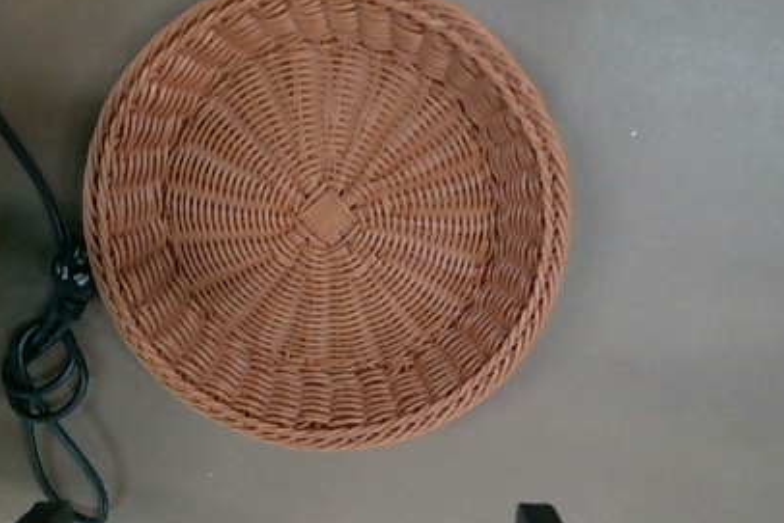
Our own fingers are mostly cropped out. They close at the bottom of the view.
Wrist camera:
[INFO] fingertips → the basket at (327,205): 337 mm
